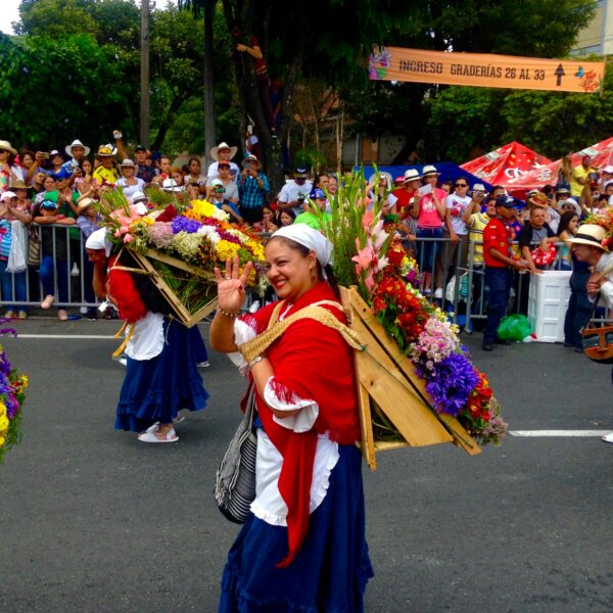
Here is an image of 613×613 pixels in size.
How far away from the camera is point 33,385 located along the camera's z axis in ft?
23.3

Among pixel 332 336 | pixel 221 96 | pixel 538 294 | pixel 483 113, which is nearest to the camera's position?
pixel 332 336

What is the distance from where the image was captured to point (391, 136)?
3503 cm

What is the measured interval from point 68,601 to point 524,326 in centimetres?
738

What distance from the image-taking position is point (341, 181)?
3.10 metres

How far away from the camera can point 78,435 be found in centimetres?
587

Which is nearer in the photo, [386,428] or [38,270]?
[386,428]

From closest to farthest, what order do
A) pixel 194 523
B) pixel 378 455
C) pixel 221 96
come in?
pixel 194 523 < pixel 378 455 < pixel 221 96

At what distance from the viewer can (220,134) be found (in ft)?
120

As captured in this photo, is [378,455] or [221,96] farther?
[221,96]

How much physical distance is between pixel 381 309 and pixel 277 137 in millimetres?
11647

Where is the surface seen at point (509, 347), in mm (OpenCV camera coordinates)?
(2526, 515, 9359)

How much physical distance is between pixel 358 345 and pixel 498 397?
184 inches

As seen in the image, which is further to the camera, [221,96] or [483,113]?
[221,96]

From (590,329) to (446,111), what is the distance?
23948 millimetres

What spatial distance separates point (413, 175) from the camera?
11.1 metres

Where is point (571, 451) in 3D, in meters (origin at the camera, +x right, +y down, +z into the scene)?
(2.05, 1.12, 5.82)

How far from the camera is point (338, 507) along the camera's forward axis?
2.87 metres

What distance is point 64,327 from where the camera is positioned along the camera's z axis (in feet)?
31.8

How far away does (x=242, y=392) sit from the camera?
282 inches

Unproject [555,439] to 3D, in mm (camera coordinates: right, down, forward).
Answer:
(1999, 1072, 6039)

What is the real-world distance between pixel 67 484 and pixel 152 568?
51.3 inches

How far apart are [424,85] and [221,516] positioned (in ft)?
93.6
